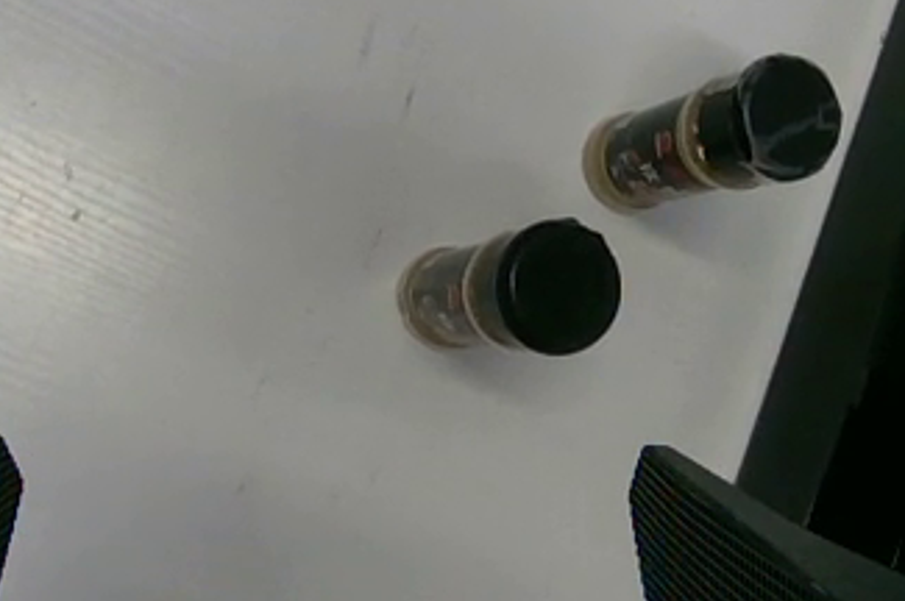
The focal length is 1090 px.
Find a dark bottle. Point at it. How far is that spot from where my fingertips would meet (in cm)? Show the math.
Where the fingertips would meet: at (317, 459), depth ≈ 14.9 cm
Dark bottle: at (764, 126), depth ≈ 33.9 cm
Forward = object depth - fingertip depth = 33.9 - 14.9 = 19.0 cm
Right of the fingertips ≈ 13.2 cm
Down from the fingertips ≈ -8.1 cm
Total distance = √(forward² + right² + down²) = √(19.0² + 13.2² + (-8.1)²) = 24.5 cm
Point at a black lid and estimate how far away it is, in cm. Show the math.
Pixel: (561, 268)
Edges: (558, 221), (558, 354)
Size in pixels = 354 - 221 = 133 px
Actual size ≈ 3.9 cm
Distance from the camera = focal length · actual size / size in pixels = 1090 · 3.9 / 133 = 32.0 cm
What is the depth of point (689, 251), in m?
0.447
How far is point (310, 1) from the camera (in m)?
0.405
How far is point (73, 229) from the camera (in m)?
0.384
